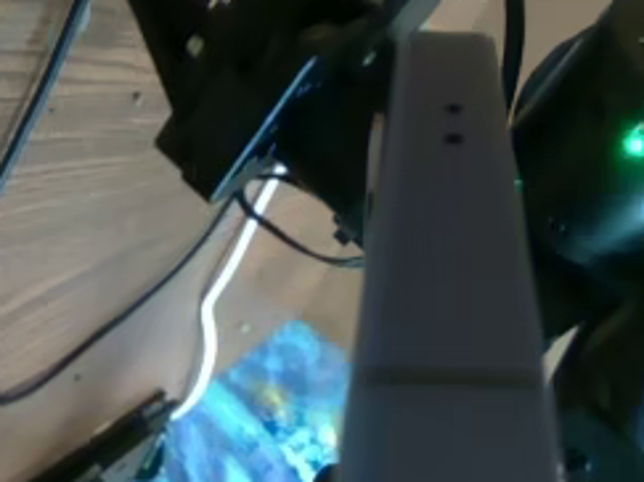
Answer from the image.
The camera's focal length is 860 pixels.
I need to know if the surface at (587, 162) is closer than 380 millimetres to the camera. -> Yes.
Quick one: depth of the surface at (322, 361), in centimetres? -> I'd estimate 118.5 centimetres.
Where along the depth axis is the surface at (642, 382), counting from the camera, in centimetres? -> It's 25.6 centimetres away.
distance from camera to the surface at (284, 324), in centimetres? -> 109.2 centimetres.
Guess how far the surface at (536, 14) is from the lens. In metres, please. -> 0.984 metres.
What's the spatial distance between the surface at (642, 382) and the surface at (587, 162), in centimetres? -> Somewhere around 7.5 centimetres.
